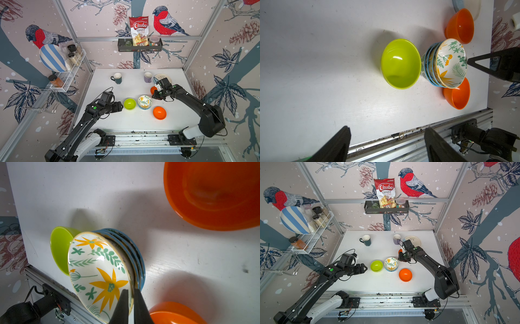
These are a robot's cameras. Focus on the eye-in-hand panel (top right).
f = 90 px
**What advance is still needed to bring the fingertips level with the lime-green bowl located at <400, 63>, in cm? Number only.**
19

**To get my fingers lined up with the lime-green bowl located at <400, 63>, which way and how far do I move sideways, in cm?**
3 right

